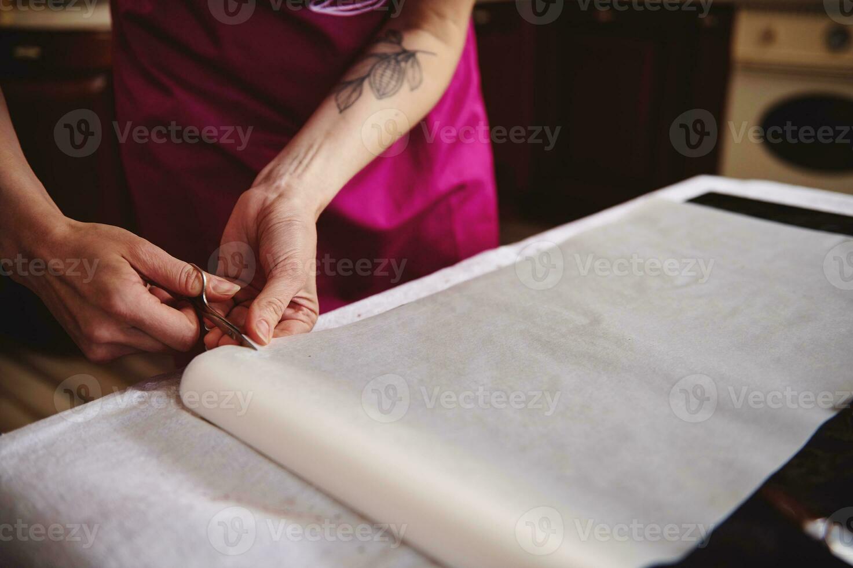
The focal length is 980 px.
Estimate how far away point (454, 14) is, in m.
0.996
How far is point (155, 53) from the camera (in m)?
0.949
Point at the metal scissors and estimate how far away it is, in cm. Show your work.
Pixel: (216, 316)
Opposite edges: (189, 264), (255, 350)
Span in pixels = sqrt((255 - 189)**2 + (350 - 264)**2) = 108 px
Real span ~ 8.0 cm
Distance from the camera = focal length * real span / span in pixels = 980 * 8.0 / 108 = 72.6 cm
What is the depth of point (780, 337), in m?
0.692
